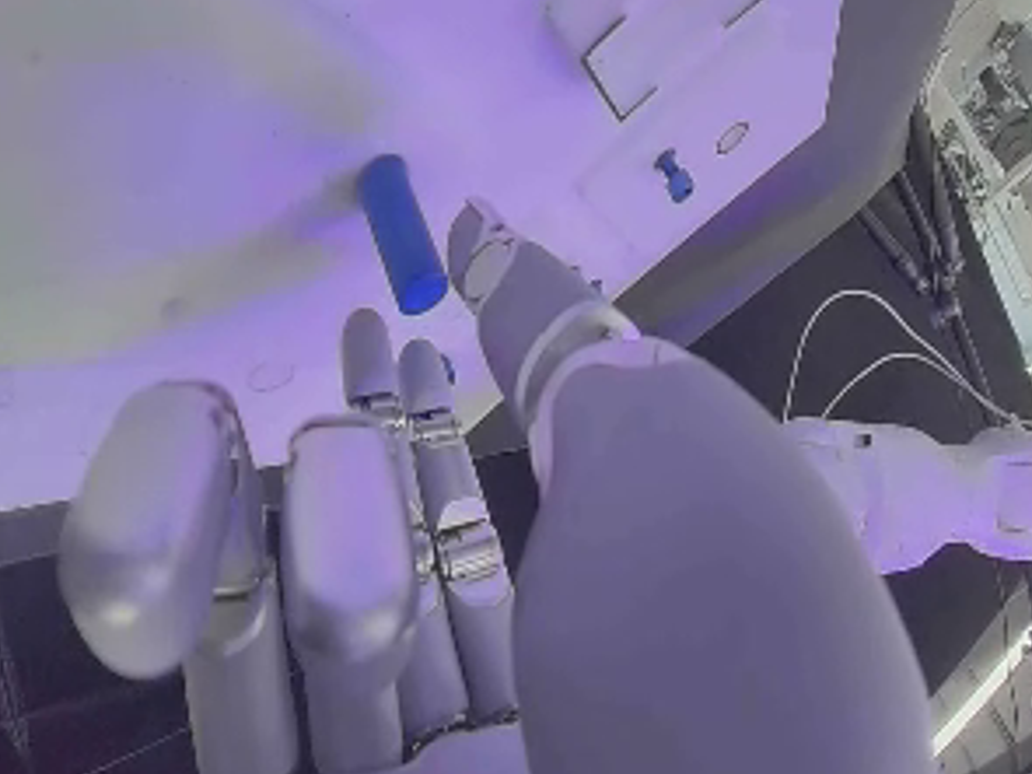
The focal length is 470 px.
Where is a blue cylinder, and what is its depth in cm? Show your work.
Location: (407, 250)
Opposite edges: (373, 161), (429, 309)
Apparent size = sqrt((429 - 373)**2 + (309 - 161)**2) = 158 px
True size ~ 4.5 cm
Distance = focal length * true size / apparent size = 470 * 4.5 / 158 = 13.4 cm
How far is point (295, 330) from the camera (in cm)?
18.6
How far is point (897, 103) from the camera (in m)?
0.334
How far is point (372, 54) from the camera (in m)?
0.108
